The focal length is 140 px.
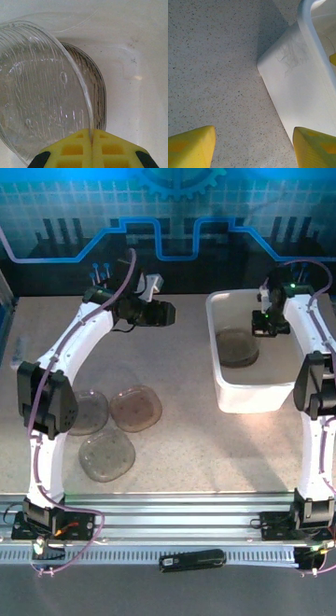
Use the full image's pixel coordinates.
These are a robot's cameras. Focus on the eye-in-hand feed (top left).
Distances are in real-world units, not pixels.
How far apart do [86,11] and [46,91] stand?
0.108m

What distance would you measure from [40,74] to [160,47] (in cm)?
14.2

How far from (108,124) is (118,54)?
0.091 metres

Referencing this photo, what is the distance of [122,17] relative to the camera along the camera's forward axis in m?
0.161

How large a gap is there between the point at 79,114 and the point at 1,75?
0.103 m

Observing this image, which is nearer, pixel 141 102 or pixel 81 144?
pixel 81 144

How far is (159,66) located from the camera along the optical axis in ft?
0.527

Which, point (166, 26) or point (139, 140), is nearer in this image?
point (166, 26)

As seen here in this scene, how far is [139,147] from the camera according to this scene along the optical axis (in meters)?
0.064

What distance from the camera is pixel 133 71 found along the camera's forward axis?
16.7 cm

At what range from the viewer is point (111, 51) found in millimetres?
168

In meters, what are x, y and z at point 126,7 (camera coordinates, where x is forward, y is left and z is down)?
(0.159, -0.050, -0.090)

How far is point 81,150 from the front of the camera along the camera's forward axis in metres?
0.070

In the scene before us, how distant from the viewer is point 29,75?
0.152 meters

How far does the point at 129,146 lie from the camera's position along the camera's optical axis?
0.066 metres

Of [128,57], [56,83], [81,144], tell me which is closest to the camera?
[81,144]

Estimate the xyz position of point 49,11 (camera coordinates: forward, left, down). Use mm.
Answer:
(175, 43, -92)
